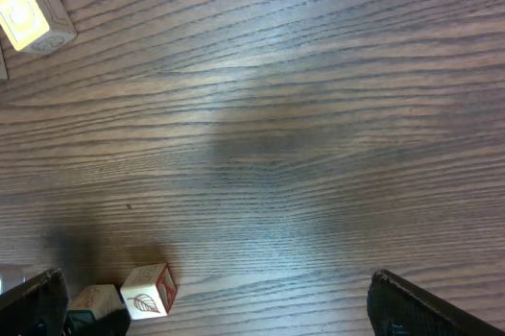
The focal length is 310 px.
> For my lab report, what is the width of the cream block located at (149, 289), in centimetres?
4.4 cm.
> Can you tell how far the cream block located at (149, 289) is from the camera, in centimetres?
23.3 cm.
